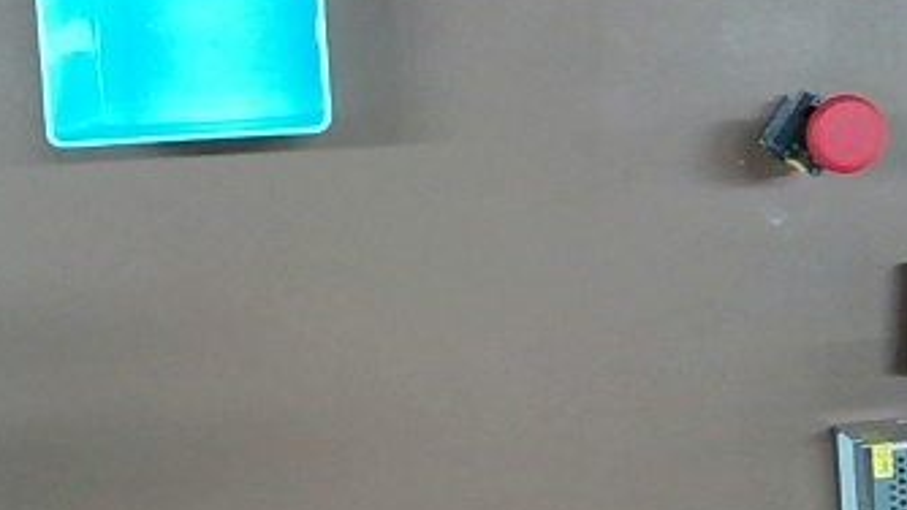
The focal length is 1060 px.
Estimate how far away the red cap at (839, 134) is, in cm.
52.3
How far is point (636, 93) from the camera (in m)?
0.589
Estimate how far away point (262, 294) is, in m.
0.600
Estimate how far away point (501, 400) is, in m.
0.602
